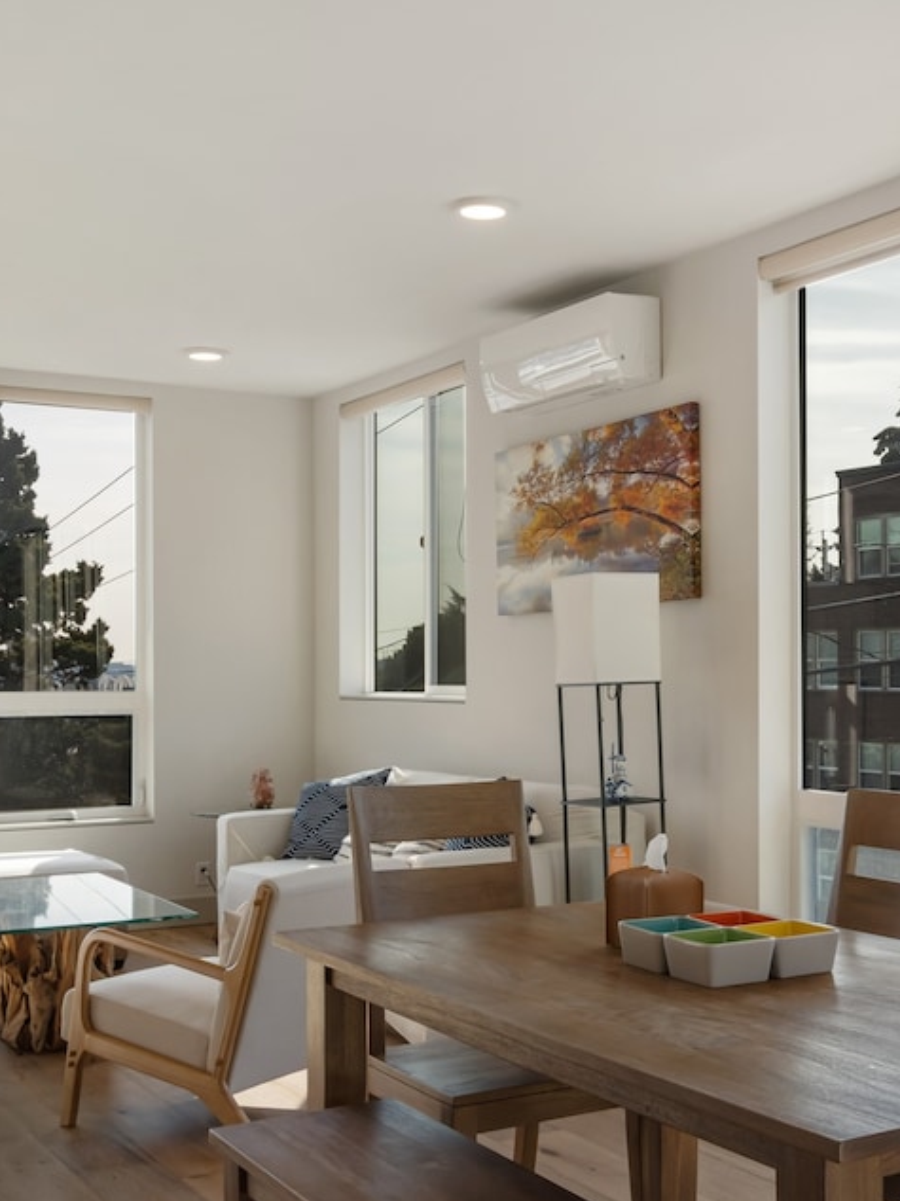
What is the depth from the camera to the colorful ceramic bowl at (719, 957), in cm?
224.8
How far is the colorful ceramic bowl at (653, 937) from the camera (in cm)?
236.9
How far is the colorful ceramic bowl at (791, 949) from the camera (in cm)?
231.0
